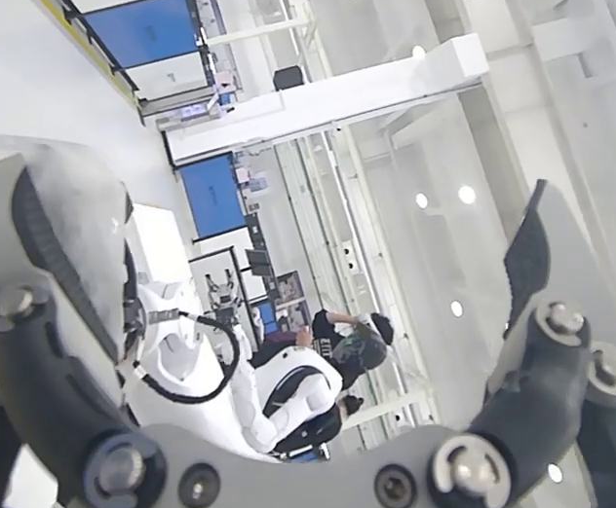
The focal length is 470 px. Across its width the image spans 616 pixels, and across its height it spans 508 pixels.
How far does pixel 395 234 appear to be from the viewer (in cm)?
769.0

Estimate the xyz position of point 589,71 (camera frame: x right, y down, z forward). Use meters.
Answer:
(2.889, -1.839, 4.494)

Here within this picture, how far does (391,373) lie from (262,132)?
4333 mm

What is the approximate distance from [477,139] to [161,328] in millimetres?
5900

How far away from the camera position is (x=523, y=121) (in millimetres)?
4954

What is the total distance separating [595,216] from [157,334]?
18.057 feet

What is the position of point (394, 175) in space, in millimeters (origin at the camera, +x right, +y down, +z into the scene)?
(1415, -1269, 7533)

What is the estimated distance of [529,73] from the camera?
4912mm

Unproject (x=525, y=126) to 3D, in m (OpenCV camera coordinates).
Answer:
(2.395, -1.386, 4.960)

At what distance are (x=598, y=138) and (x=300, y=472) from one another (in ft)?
18.256

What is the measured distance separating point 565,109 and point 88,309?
18.502 ft

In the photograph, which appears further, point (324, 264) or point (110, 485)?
point (324, 264)

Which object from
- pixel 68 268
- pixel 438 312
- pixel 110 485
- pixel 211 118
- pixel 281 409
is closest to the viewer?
pixel 110 485

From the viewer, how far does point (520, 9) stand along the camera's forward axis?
477.5 centimetres

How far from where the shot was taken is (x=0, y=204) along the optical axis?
3.35 inches

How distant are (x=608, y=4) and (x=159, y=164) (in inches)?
221.80

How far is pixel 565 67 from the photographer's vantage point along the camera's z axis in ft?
15.194

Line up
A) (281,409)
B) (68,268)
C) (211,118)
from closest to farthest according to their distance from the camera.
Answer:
(68,268), (281,409), (211,118)

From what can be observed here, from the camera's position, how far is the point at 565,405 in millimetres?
75

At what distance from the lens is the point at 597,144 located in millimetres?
4644

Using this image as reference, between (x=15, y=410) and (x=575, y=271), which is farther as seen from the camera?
(x=575, y=271)

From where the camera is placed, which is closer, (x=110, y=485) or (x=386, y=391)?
(x=110, y=485)

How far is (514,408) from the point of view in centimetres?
7.4
